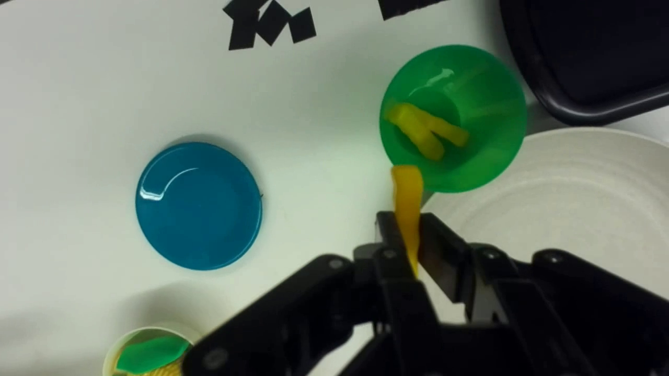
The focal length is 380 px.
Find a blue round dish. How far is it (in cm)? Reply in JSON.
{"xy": [198, 206], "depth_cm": 29.5}
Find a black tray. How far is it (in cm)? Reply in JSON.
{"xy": [591, 57], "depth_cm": 26.5}
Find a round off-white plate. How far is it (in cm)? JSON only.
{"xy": [575, 203], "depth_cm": 28.0}
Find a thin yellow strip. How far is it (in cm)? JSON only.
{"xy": [407, 189], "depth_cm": 16.5}
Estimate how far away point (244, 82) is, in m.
0.29
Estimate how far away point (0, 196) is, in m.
0.31
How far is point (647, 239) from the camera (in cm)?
28.0
